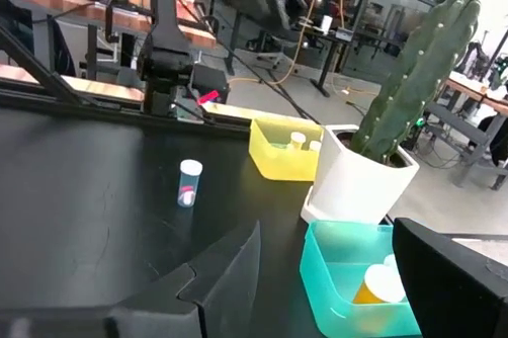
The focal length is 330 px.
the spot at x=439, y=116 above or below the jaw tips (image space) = above
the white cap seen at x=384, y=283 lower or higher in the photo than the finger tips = lower
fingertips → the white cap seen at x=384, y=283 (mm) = 252
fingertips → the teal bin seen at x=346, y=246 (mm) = 330
